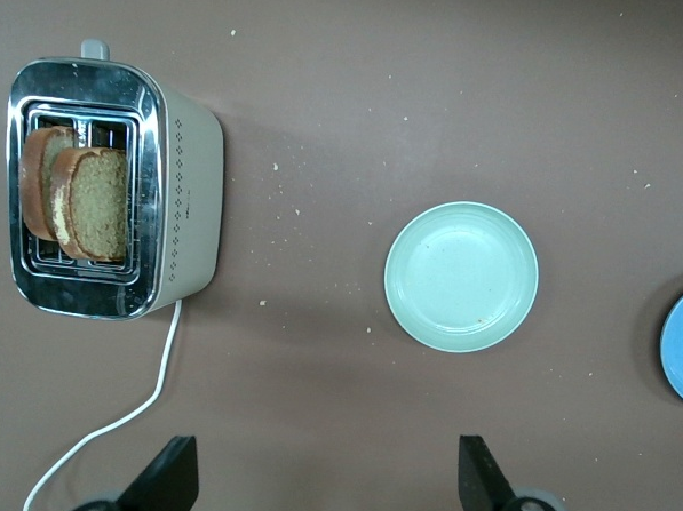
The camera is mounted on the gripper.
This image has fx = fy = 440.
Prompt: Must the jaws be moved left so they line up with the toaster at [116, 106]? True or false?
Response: true

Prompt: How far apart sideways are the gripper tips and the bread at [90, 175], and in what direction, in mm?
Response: 230 millimeters left

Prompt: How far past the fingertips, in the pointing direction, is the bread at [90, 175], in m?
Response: 0.243 meters

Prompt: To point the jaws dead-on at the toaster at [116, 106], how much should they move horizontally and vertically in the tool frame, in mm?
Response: 214 millimeters left, 198 millimeters up

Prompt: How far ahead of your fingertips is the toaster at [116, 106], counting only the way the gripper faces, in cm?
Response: 26.1 centimeters

